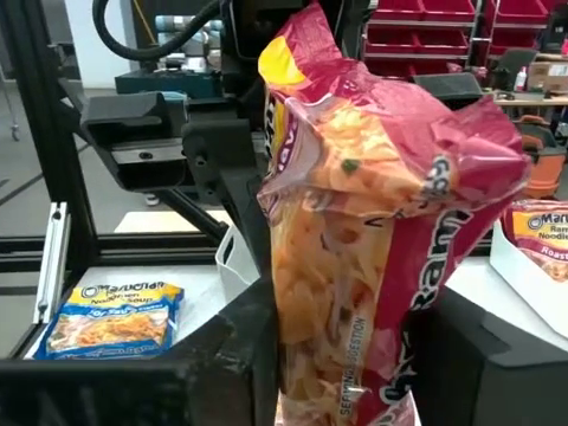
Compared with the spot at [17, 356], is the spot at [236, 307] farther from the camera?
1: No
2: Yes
1: No

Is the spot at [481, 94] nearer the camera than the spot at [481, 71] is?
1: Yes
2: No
1: Yes

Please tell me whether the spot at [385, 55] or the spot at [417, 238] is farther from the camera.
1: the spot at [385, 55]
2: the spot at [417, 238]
1: the spot at [385, 55]

